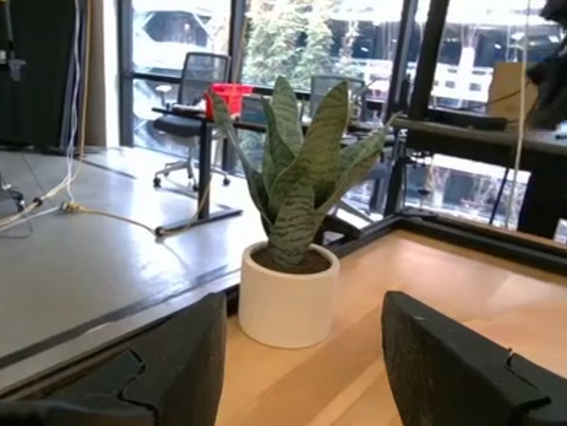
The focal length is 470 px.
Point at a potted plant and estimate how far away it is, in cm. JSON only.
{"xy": [310, 171], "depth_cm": 40.9}
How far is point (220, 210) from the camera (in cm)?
349.4
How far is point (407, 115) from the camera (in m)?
1.196
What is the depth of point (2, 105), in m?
4.283
